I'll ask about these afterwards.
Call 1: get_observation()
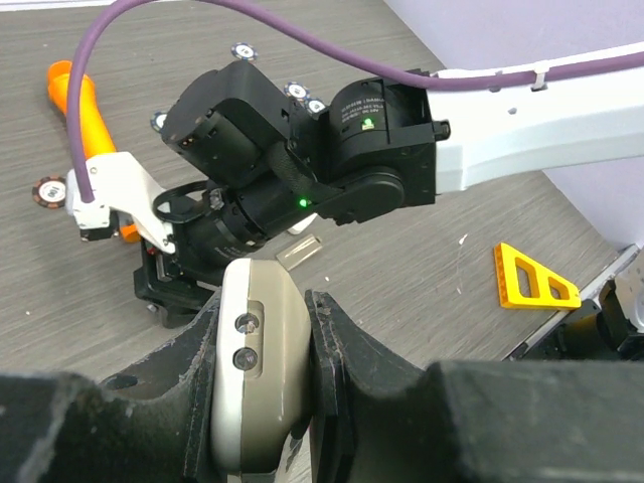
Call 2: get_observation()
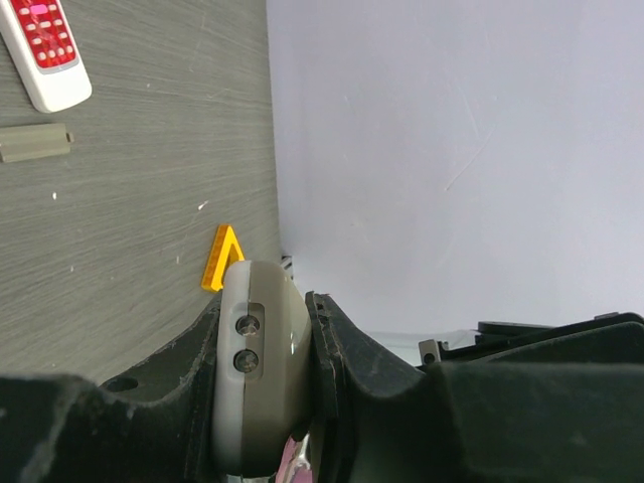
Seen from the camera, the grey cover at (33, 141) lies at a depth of 12 inches.
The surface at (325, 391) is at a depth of 3 inches.
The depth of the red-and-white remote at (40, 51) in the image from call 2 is 12 inches.
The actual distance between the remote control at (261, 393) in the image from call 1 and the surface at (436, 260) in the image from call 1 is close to 21 inches.
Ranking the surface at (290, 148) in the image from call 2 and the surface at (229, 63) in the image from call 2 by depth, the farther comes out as the surface at (290, 148) in the image from call 2.
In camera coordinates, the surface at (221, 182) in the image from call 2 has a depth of 24 inches.
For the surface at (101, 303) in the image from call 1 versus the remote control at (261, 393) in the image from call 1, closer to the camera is the remote control at (261, 393) in the image from call 1.
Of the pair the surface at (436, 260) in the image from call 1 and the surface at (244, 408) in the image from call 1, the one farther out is the surface at (436, 260) in the image from call 1.
